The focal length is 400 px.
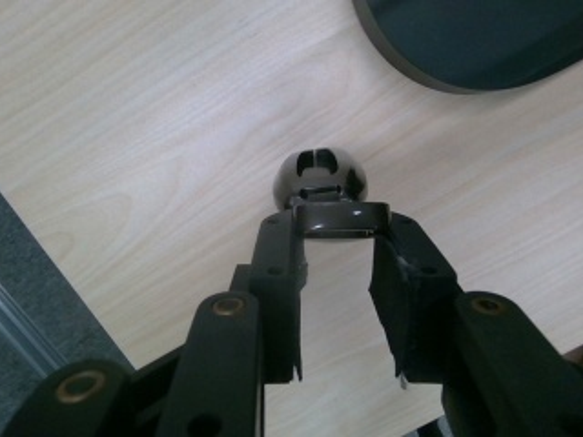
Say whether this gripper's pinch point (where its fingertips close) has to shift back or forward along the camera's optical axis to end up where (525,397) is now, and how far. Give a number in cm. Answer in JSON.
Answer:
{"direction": "back", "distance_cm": 6.4}

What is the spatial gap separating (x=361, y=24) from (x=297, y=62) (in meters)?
0.043

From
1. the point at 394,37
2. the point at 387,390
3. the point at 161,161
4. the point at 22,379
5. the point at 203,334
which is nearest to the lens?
the point at 203,334

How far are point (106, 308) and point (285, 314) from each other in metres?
0.239

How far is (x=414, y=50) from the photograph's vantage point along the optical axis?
232 mm

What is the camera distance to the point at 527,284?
264 mm

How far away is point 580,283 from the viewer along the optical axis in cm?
26.2

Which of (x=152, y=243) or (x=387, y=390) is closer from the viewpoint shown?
(x=152, y=243)

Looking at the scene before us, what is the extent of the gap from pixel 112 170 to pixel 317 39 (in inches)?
5.97

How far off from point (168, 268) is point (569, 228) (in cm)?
26.7

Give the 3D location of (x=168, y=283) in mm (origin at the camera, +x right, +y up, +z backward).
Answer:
(-83, -44, -269)

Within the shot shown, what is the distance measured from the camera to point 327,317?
0.894 feet

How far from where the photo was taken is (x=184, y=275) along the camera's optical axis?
0.879ft

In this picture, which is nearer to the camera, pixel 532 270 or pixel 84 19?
pixel 84 19

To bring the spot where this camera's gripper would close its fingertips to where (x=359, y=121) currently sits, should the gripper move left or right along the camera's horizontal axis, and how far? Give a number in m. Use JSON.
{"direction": "right", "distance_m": 0.030}

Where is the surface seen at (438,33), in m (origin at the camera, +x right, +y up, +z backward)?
(0.086, 0.109, -0.230)

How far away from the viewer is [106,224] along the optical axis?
0.858ft

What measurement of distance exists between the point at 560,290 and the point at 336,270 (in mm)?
154

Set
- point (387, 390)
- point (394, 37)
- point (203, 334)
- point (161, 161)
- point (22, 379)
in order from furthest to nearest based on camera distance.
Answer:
point (22, 379) → point (387, 390) → point (161, 161) → point (394, 37) → point (203, 334)

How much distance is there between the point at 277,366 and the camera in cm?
7.9

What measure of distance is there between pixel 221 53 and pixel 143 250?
136mm

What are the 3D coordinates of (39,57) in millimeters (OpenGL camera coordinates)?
(-152, 98, -240)

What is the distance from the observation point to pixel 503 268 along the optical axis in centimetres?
26.2

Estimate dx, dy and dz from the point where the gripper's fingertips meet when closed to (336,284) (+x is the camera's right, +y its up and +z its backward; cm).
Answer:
(1.8, -3.7, -15.3)

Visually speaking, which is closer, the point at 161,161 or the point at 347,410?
the point at 161,161

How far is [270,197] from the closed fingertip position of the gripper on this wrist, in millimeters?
145

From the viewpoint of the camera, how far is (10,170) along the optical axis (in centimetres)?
25.5
